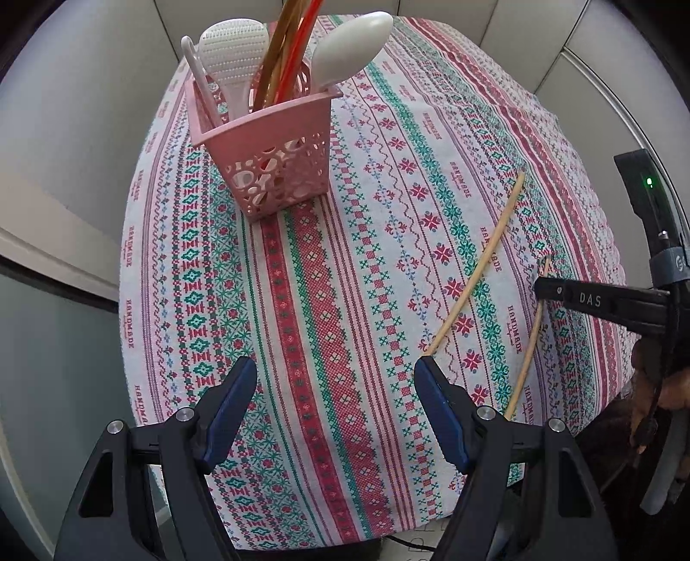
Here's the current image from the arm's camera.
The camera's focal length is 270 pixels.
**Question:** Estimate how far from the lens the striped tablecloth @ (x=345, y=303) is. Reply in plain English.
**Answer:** Depth: 183 millimetres.

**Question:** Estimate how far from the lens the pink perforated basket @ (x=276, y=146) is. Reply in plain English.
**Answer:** Depth: 127 millimetres.

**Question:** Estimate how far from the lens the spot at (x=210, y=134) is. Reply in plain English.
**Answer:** Depth: 97 millimetres.

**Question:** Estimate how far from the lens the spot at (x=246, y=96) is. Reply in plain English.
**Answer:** Depth: 128 millimetres.

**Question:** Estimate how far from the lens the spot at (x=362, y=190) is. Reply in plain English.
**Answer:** Depth: 204 millimetres.

